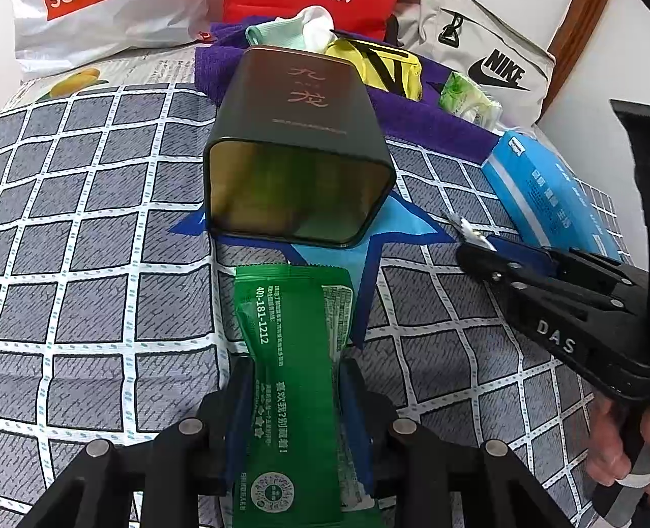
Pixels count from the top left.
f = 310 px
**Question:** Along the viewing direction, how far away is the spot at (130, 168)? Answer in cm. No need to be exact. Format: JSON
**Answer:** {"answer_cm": 16}

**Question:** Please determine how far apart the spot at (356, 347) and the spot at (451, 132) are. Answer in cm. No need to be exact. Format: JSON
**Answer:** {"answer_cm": 21}

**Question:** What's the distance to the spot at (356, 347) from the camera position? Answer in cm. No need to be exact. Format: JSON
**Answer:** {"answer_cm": 14}

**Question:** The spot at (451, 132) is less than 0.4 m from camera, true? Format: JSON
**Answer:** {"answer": true}

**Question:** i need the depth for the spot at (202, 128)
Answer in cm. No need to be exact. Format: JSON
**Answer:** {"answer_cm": 19}

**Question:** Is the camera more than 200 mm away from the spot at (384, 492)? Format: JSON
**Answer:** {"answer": false}

